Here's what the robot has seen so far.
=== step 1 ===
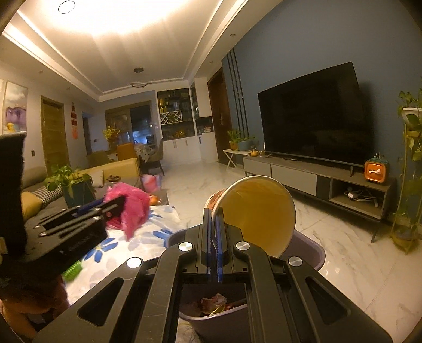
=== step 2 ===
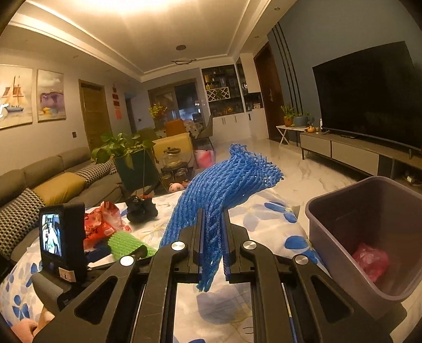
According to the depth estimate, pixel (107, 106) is 303 centimetres from the camera.
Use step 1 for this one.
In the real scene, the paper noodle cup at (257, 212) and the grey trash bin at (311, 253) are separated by 16 centimetres, point to point.
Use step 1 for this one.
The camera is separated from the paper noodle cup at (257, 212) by 15 centimetres.
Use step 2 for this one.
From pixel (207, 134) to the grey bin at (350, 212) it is 349 centimetres.
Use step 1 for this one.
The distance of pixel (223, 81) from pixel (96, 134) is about 399 centimetres.
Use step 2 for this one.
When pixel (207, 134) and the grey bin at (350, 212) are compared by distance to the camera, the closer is the grey bin at (350, 212).
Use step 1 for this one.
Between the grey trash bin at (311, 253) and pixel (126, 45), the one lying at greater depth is pixel (126, 45).
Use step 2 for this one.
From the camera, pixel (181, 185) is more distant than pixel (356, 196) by 54 centimetres.
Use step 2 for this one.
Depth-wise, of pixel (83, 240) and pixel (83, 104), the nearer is pixel (83, 240).
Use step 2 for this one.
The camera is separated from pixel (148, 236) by 30 centimetres.
